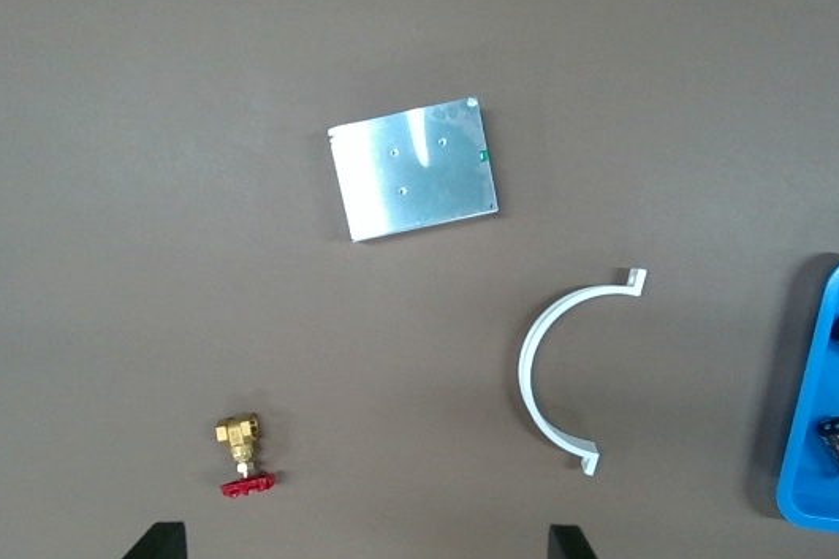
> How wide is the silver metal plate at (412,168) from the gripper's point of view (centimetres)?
Just about 13.0 cm.
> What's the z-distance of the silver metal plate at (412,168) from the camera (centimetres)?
The silver metal plate at (412,168) sits about 53.0 cm away.
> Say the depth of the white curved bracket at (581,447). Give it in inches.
That's 22.8 in.
